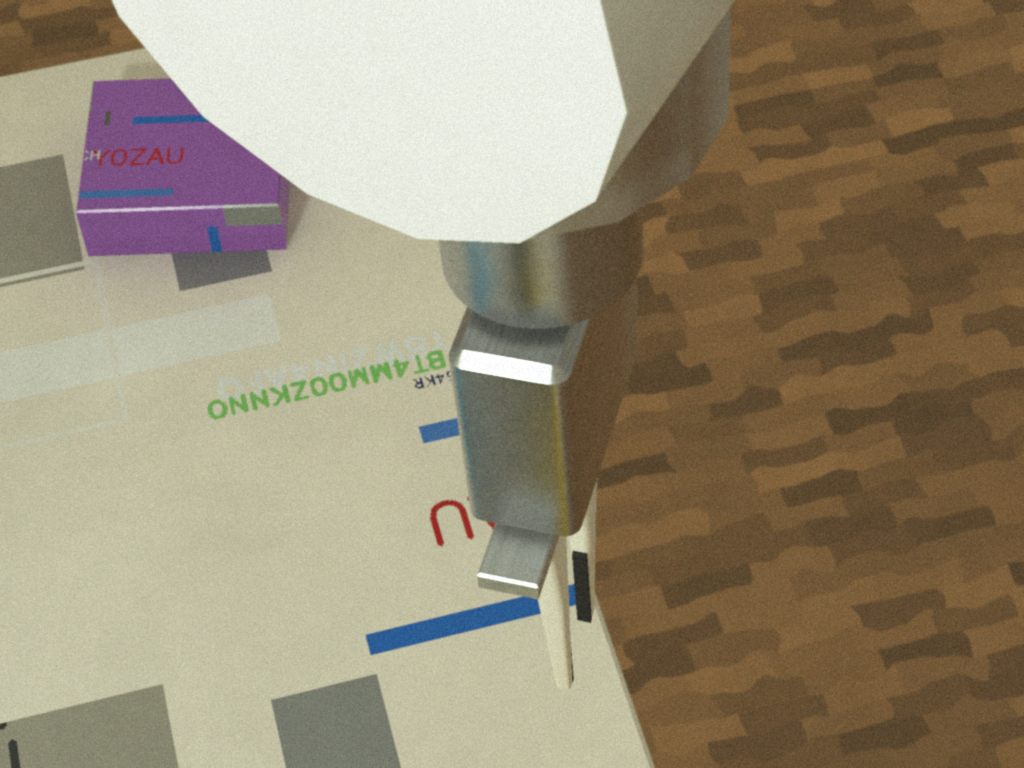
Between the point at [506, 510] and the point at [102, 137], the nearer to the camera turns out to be the point at [506, 510].
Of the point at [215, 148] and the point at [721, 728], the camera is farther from the point at [721, 728].
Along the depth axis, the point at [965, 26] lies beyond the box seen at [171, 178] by 1415 millimeters.
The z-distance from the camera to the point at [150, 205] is 845 millimeters.
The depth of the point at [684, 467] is 1926 millimeters.
